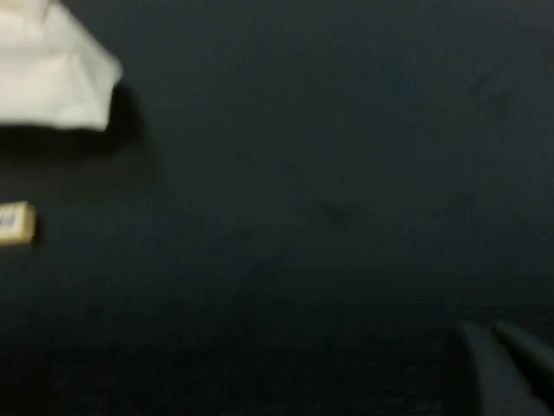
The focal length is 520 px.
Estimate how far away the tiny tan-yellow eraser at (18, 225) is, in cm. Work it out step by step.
True size ≈ 2.8 cm
Endpoints: (18, 202), (18, 244)
Apparent size = 244 − 202 = 42 px
Distance = focal length × true size ÷ apparent size = 520 × 2.8 ÷ 42 = 34.7 cm
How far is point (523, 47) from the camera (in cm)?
36.9
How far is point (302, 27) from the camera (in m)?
0.40
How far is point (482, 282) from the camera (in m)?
0.30
